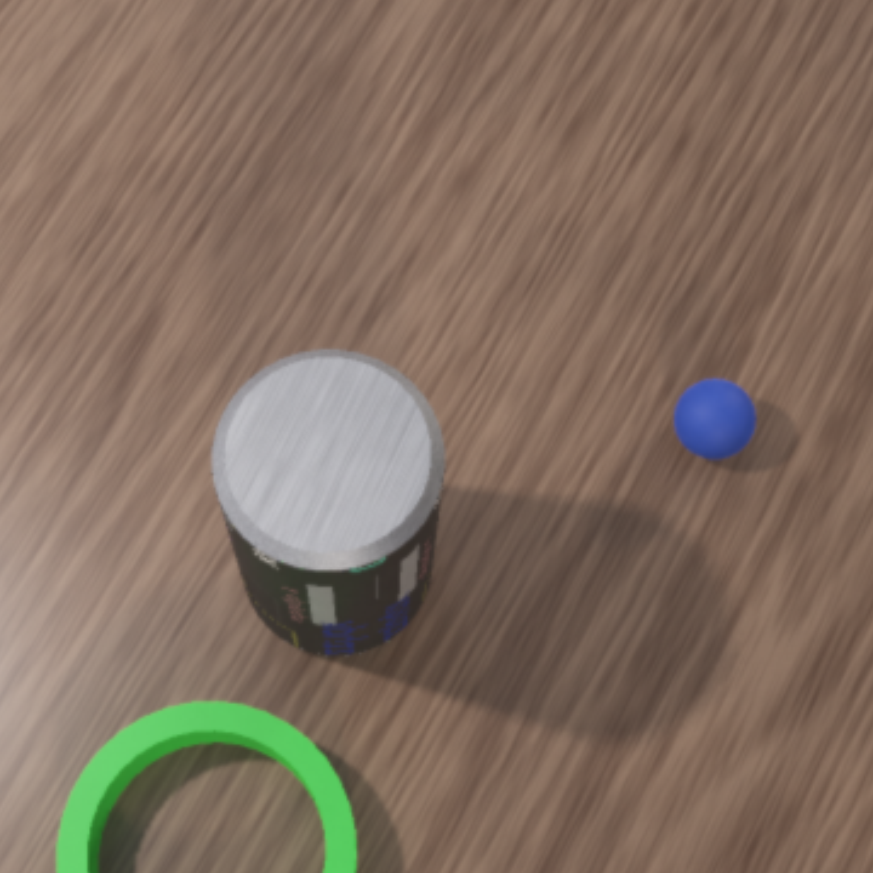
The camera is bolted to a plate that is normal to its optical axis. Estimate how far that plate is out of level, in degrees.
19 deg
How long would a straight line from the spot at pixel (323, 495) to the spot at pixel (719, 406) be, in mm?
173 mm
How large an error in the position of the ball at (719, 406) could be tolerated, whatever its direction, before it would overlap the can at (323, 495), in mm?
94 mm
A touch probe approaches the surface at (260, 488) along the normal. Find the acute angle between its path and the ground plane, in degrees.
90 deg
